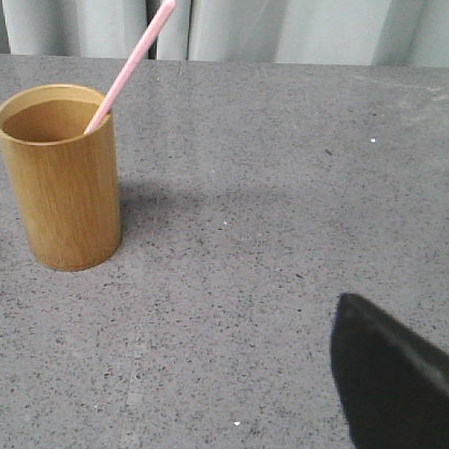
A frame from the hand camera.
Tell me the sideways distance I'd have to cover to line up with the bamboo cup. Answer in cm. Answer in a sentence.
Taken left-right from the claw, the bamboo cup is located 6.9 centimeters left.
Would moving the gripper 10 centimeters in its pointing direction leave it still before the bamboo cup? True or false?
true
